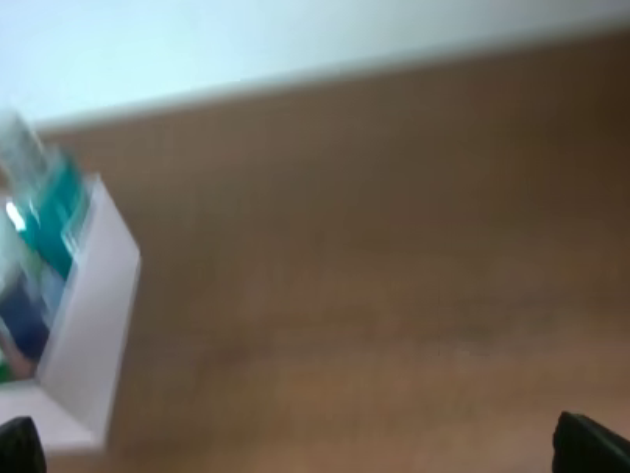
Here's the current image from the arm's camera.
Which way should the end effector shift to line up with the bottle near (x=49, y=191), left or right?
Left.

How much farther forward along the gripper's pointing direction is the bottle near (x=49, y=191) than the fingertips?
Around 26.9 cm.

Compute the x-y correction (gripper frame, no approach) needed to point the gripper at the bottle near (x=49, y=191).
Left by 16.8 cm, down by 3.2 cm.

